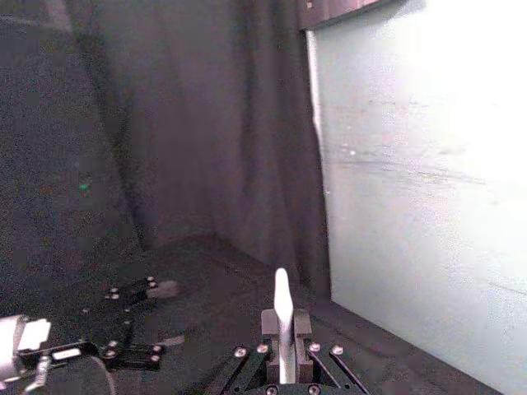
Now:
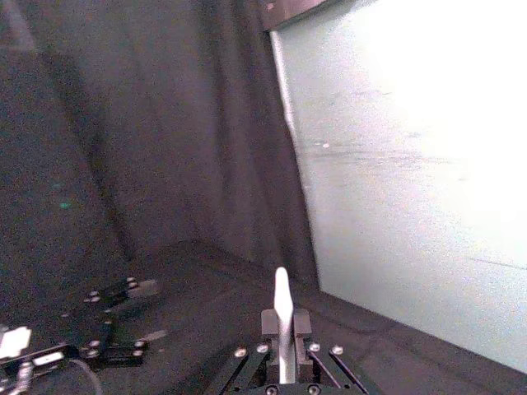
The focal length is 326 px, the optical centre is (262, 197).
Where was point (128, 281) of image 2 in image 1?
[148, 281]
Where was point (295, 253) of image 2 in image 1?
[310, 259]
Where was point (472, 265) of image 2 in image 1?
[495, 292]
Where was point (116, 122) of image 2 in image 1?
[143, 110]
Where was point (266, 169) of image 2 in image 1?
[288, 171]
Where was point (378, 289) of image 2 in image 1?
[391, 303]
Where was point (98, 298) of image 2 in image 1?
[118, 295]
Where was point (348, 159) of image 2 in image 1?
[375, 168]
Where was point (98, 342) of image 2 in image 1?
[117, 343]
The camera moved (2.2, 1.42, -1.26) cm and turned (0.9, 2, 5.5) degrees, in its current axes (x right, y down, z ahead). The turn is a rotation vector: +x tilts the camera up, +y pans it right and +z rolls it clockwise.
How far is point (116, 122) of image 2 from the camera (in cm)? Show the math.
Match in image 1: (143, 110)
Lens distortion: small
With the camera's turn undone = (143, 110) rotated by (-0.9, -2, -5.5) degrees = (123, 127)
Shift in x = 123 - 116 = 7 px, too small to triangulate
Depth ~ 72.9 cm
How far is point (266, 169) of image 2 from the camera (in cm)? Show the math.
Match in image 1: (288, 171)
Lens distortion: small
With the camera's turn undone = (288, 171) rotated by (-0.9, -2, -5.5) degrees = (274, 174)
Shift in x = 274 - 266 = 8 px, too small to triangulate
Depth ~ 86.7 cm
